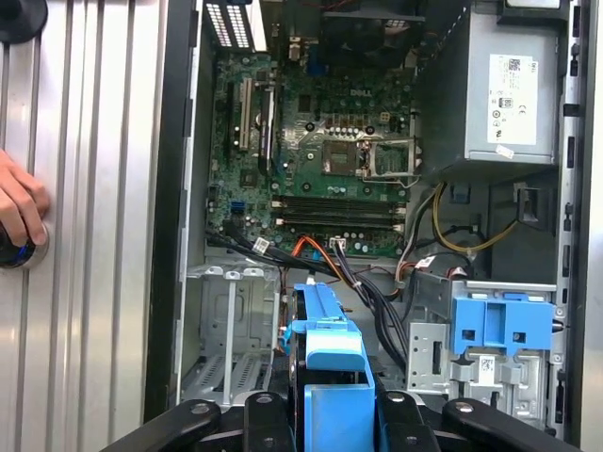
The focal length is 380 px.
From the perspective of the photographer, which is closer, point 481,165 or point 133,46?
point 481,165

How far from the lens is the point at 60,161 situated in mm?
477

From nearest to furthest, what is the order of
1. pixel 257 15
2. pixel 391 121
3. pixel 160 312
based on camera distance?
pixel 160 312 → pixel 257 15 → pixel 391 121

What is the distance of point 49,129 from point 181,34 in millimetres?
287

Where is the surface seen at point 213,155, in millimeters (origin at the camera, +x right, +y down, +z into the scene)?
(-105, -92, 459)

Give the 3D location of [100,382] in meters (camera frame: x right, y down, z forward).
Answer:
(-0.253, 0.195, 0.472)

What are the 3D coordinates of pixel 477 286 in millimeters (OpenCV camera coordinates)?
(149, 47, 311)

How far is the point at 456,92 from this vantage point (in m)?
0.345

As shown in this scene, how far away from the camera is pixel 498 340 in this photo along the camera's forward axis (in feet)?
1.017

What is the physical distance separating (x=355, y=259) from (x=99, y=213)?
0.331 m

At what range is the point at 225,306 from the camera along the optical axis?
18.52 inches

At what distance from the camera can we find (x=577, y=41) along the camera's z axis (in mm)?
313

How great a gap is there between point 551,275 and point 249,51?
40.9cm

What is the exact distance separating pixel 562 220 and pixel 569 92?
109mm

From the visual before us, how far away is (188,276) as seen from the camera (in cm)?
32.0

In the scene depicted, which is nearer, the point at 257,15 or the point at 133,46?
the point at 257,15

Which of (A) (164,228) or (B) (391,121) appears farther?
(B) (391,121)

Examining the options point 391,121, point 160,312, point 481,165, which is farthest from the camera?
point 391,121

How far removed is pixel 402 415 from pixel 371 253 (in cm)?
36.4

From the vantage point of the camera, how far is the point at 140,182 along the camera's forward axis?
478 millimetres

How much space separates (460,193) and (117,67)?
47.0 cm

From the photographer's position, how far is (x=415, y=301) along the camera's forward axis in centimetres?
40.2

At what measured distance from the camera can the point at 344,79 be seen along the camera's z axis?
1.516ft
